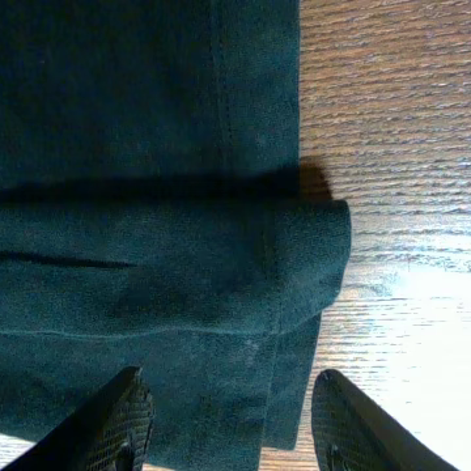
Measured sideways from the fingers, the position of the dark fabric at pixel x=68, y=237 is 2 inches left.
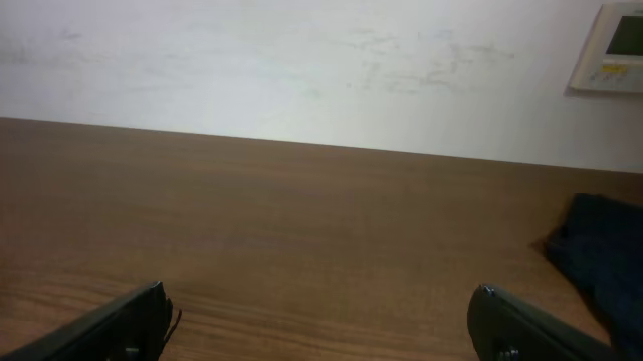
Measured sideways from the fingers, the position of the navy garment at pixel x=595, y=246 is 12 inches right.
